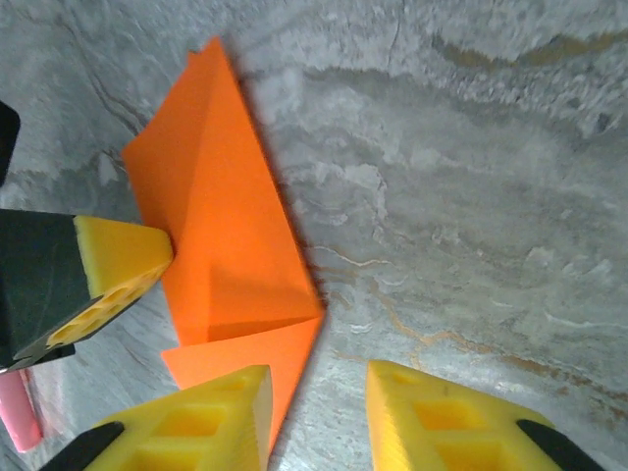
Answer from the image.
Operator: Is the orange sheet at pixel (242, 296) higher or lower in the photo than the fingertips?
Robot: higher
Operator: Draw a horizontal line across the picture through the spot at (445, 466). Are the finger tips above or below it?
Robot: above
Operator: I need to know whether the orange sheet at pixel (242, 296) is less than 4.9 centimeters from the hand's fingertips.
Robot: no
